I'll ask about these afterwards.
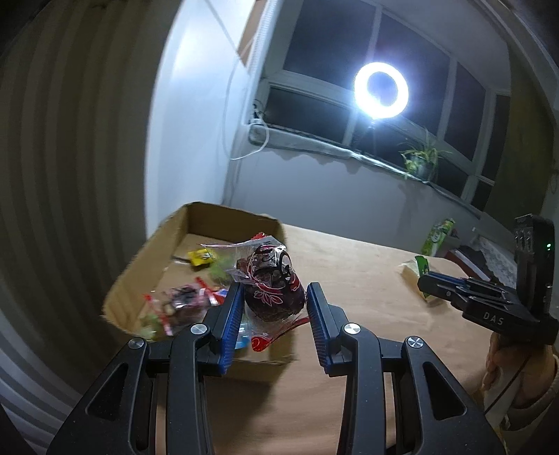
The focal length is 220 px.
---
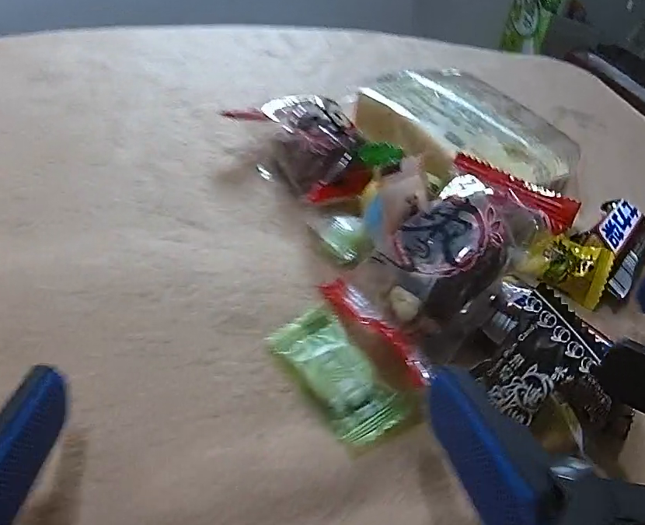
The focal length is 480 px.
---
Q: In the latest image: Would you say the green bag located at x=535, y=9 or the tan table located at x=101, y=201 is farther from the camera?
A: green bag
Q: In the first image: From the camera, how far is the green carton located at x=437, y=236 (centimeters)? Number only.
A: 94.0
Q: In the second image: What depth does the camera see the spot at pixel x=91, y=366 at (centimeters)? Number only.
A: 13.0
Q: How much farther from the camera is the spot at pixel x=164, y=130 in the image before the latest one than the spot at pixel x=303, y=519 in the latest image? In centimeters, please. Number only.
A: 9.1
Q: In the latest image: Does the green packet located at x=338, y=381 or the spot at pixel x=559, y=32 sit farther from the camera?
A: spot at pixel x=559, y=32
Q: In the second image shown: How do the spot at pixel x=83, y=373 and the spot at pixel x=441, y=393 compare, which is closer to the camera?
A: spot at pixel x=441, y=393
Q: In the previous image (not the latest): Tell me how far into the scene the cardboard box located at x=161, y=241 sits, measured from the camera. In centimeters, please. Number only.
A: 25.3
